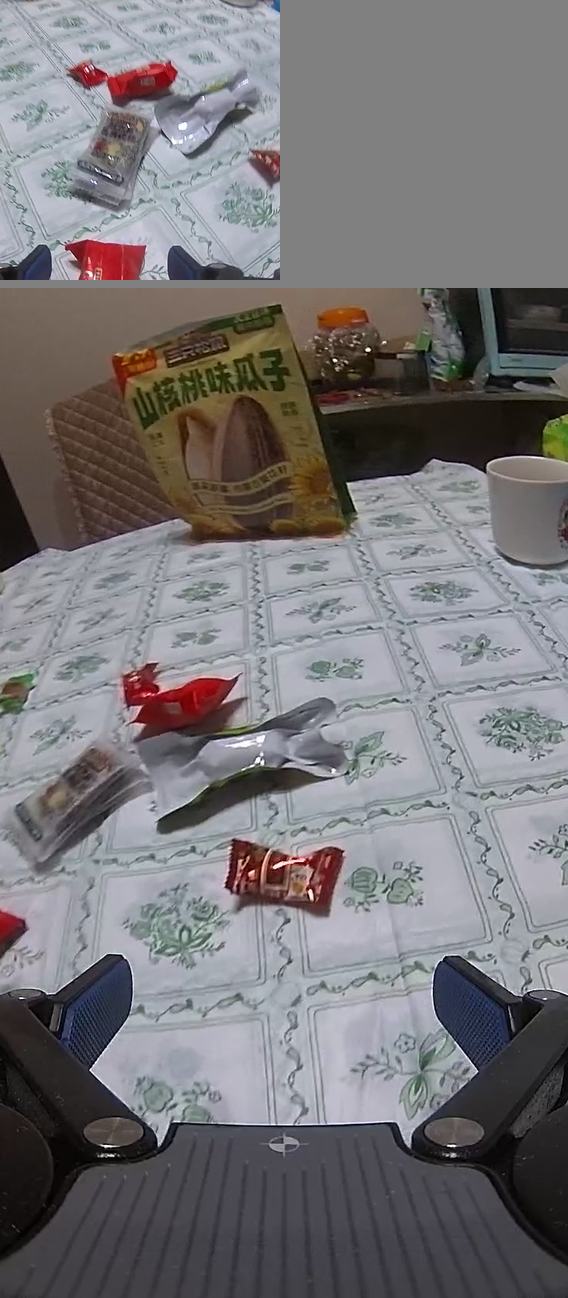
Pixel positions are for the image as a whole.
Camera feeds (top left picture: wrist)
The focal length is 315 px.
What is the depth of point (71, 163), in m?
0.249
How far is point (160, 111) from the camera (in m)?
0.258
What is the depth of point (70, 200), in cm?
22.8
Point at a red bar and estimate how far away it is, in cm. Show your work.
Pixel: (143, 80)
Edge pixels: (110, 92), (176, 70)
Size in the image = sqrt((176 - 110)^2 + (92 - 70)^2) = 70 px
Real size: about 6.6 cm
Depth = focal length * real size / size in the image = 315 * 6.6 / 70 = 29.7 cm
